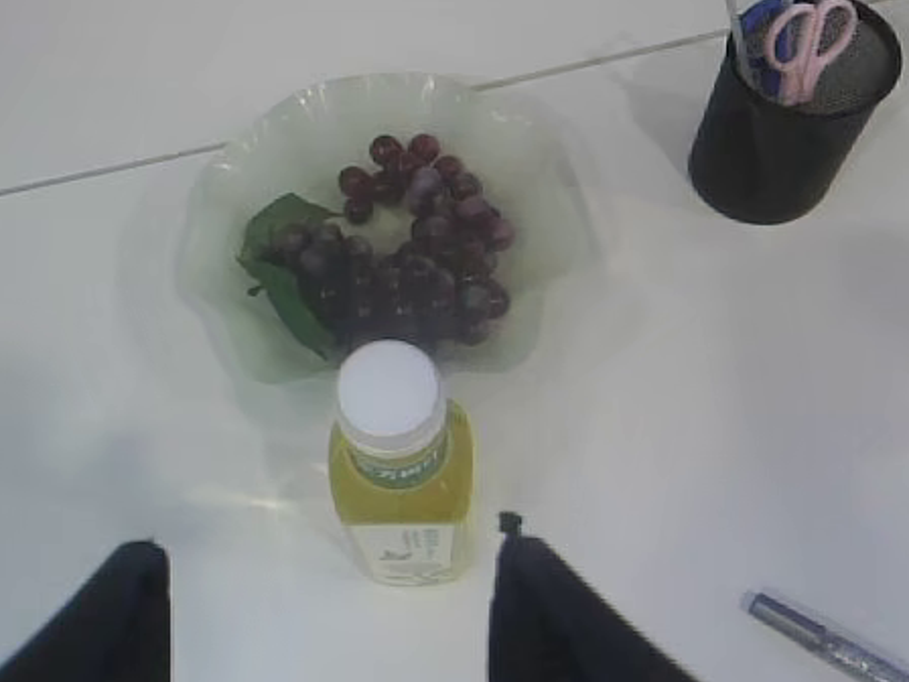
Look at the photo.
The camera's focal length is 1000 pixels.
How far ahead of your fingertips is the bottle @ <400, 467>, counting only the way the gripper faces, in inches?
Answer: 9.3 in
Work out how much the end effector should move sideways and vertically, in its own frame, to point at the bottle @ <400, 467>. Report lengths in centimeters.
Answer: 3.0 cm right, 10.4 cm down
